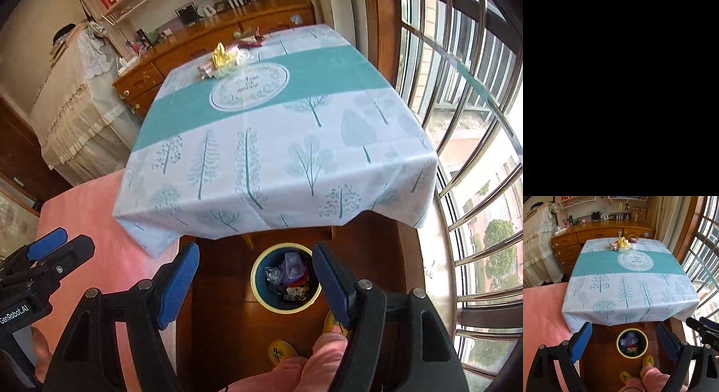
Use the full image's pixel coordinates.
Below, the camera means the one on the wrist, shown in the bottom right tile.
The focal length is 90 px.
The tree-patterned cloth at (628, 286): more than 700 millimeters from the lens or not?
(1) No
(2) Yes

1

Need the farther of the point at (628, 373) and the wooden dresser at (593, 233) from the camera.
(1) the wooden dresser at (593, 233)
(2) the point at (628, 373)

1

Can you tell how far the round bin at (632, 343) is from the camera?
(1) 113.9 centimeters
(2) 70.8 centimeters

2

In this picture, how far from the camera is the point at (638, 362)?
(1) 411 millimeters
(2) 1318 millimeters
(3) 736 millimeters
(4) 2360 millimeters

3

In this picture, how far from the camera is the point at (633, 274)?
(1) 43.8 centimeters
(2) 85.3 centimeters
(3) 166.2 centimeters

1

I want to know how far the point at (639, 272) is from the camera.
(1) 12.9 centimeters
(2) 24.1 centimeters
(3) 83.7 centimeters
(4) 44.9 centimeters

4

